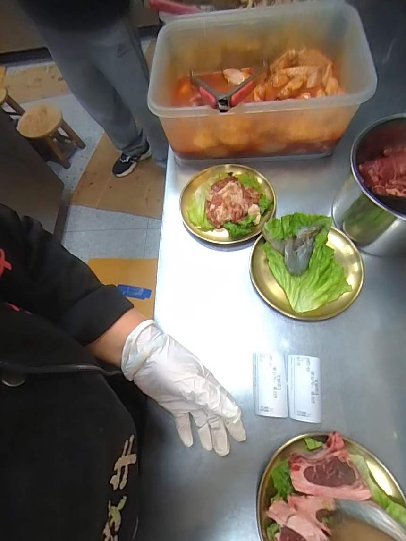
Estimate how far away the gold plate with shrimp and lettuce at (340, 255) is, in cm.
43.2
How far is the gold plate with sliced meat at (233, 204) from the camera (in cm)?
47.9
